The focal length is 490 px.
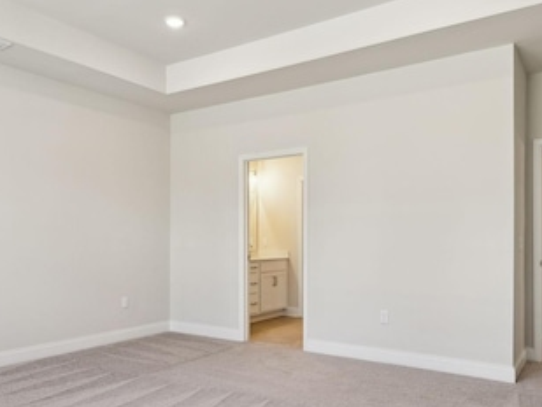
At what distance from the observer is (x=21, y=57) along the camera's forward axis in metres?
4.15

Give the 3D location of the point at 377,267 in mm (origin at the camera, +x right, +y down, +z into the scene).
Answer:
(976, 607, 4593)

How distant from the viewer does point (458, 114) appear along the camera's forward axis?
4.32 metres

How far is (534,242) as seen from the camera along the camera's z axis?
15.7ft

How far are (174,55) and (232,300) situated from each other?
2652 millimetres

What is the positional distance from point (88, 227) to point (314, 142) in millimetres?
2452

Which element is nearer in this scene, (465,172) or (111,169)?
(465,172)

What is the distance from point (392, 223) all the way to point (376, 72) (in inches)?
55.0

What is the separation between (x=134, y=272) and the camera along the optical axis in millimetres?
5435

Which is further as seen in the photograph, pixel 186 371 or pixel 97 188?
pixel 97 188

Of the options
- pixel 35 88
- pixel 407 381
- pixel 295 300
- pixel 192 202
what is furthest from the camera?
pixel 295 300

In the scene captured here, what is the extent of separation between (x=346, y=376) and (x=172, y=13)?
3.26 m

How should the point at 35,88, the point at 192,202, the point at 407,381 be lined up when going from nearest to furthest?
the point at 407,381, the point at 35,88, the point at 192,202

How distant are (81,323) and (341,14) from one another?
373cm

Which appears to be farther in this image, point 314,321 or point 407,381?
point 314,321

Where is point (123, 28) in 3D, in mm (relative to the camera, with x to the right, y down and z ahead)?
(-1286, -1487, 4365)

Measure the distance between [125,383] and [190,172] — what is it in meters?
2.86

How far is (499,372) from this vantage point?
3937 mm

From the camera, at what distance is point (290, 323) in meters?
6.77

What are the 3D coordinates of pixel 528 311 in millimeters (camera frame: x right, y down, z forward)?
(2386, 1022, 4671)

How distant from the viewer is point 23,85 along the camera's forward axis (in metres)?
4.46

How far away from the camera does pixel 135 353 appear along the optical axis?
464cm

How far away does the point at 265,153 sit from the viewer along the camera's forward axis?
536cm
